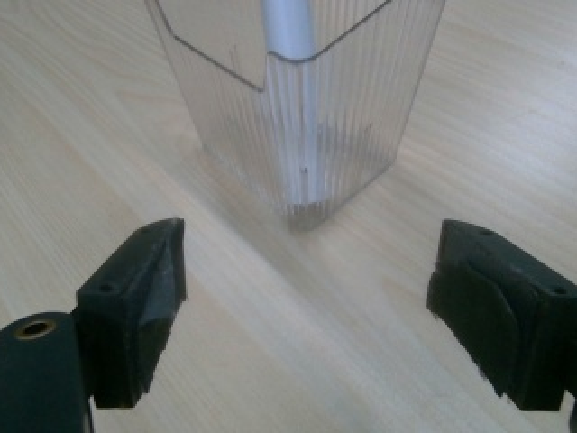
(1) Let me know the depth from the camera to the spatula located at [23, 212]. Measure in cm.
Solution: not in view
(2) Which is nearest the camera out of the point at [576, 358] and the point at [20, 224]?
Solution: the point at [576, 358]
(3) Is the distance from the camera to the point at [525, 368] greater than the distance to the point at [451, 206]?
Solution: no
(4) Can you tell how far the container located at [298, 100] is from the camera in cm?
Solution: approximately 13.6 centimetres
